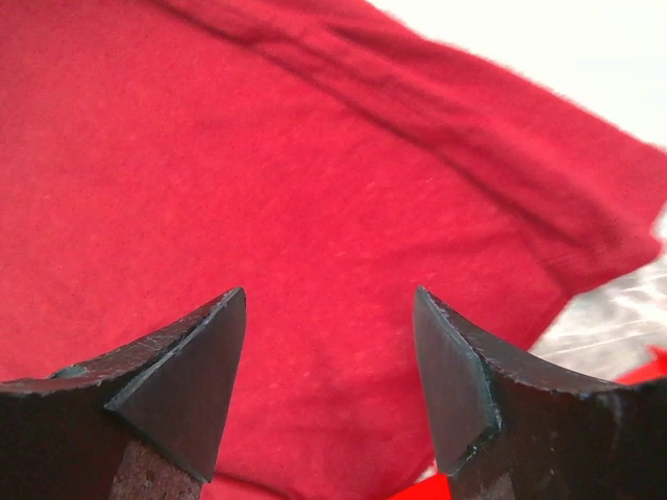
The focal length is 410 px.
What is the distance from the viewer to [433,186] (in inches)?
10.11

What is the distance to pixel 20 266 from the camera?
0.928 feet

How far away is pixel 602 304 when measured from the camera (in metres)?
0.250

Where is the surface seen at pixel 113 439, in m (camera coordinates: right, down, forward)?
(-0.037, 0.031, 0.065)

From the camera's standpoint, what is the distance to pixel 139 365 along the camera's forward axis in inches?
3.14

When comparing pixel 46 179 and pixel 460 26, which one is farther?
pixel 46 179

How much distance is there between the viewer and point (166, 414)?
0.277 feet

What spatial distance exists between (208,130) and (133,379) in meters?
0.226

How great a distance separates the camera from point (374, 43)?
24.9 centimetres

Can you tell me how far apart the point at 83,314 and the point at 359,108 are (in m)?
0.231

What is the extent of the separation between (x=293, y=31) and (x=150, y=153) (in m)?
0.123

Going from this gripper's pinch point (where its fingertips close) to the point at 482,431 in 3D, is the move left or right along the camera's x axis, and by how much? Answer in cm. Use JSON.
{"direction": "right", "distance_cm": 3.1}

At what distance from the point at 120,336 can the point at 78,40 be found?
0.677 feet

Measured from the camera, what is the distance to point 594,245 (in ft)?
0.709

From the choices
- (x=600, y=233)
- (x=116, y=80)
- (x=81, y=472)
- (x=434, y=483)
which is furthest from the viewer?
(x=116, y=80)

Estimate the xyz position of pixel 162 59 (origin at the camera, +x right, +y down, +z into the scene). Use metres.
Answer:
(-0.121, -0.126, 0.273)

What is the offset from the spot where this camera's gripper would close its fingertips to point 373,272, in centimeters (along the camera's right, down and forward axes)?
(2.5, -0.3, 11.0)

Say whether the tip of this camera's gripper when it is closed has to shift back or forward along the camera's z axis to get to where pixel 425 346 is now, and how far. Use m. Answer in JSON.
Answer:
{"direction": "back", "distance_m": 0.023}

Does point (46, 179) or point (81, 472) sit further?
point (46, 179)

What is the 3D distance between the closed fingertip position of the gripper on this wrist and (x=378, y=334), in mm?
118

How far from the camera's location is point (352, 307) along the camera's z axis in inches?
10.23

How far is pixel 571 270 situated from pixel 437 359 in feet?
0.534

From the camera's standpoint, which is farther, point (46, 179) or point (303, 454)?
point (46, 179)

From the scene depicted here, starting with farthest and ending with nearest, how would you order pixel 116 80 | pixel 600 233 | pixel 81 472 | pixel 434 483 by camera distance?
1. pixel 116 80
2. pixel 434 483
3. pixel 600 233
4. pixel 81 472

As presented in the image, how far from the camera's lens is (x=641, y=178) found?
0.764ft

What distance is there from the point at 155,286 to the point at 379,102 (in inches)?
7.44

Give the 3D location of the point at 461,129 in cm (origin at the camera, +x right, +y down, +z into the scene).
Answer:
(6.9, -6.9, 23.8)
